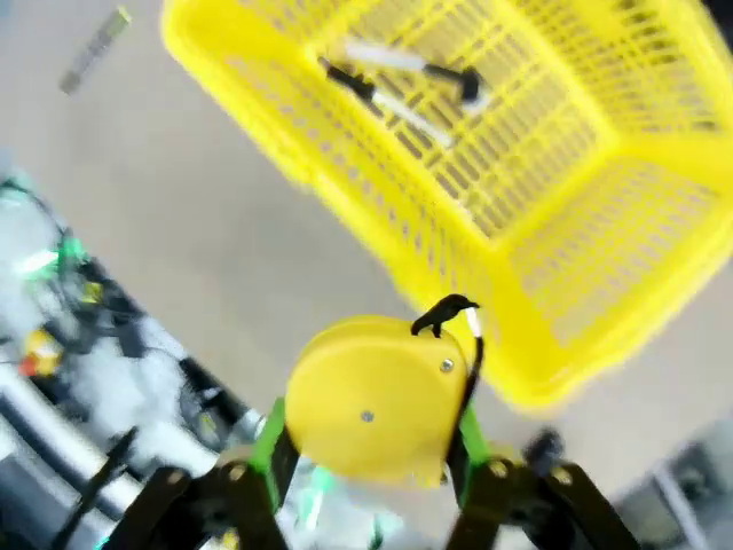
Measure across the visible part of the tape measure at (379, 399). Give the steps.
Physical size ≈ 4.9 cm
Edge pixels: (290, 377), (455, 419)
Size in the image = √((455 − 290)² + (419 − 377)²) = 170 px
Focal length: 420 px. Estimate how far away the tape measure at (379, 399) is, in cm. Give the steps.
Distance from the camera = focal length × physical size / size in the image = 420 × 4.9 / 170 = 12.1 cm
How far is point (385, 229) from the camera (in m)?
0.232
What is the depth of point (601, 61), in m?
0.277
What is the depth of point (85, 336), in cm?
63.9
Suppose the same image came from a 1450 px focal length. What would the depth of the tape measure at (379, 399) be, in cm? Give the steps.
Distance from the camera = focal length × physical size / size in the image = 1450 × 4.9 / 170 = 41.8 cm
